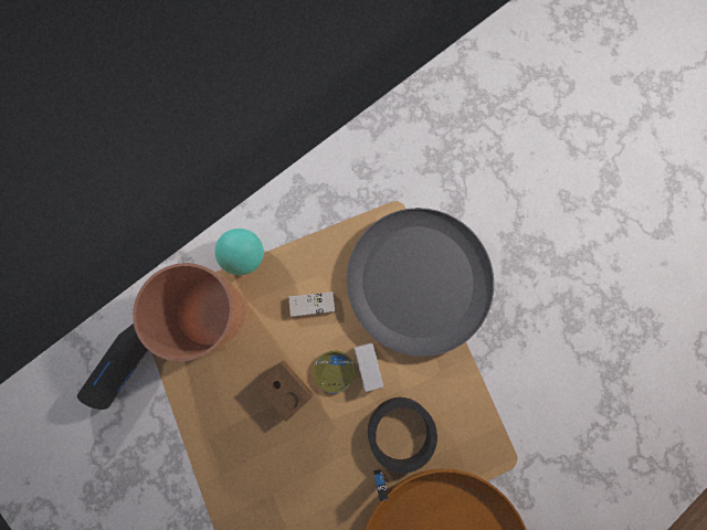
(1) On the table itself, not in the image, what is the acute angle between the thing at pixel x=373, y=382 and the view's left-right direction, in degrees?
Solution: around 76 degrees
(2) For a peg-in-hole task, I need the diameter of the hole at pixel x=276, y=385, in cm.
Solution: around 1.1 cm
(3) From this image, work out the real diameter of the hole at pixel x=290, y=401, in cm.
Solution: around 2.3 cm
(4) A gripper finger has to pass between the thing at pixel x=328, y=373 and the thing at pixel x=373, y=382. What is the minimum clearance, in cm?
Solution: around 0.6 cm
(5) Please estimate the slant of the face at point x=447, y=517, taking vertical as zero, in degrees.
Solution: around 90 degrees
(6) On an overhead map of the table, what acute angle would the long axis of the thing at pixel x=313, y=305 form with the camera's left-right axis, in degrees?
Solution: around 7 degrees
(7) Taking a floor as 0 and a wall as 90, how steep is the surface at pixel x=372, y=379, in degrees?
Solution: around 0 degrees
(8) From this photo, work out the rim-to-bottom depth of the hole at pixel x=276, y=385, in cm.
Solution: around 1.7 cm
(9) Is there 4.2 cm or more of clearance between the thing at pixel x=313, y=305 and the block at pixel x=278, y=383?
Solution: yes
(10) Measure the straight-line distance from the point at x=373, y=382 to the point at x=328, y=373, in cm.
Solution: around 6.9 cm
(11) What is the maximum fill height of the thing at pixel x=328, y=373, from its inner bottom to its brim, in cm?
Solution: around 0.7 cm
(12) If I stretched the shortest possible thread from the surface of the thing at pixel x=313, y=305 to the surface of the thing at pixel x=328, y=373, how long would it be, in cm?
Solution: around 5.5 cm
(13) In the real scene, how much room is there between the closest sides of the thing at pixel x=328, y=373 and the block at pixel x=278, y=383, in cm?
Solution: around 1.4 cm
